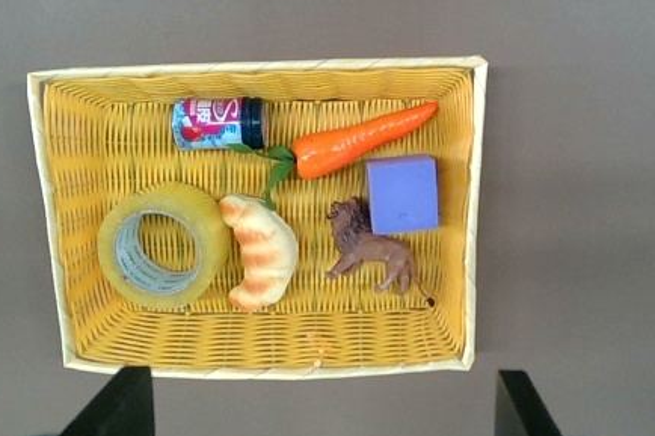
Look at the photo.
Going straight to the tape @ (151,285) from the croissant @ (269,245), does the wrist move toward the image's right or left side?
left
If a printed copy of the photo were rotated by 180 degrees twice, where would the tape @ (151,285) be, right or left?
left
